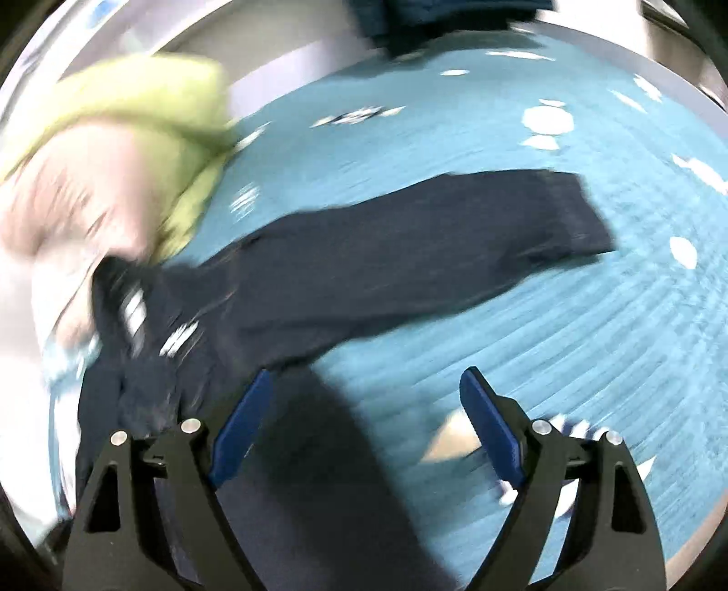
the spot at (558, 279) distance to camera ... 170 millimeters
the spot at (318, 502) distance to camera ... 141 millimeters
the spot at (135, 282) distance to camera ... 328 millimeters
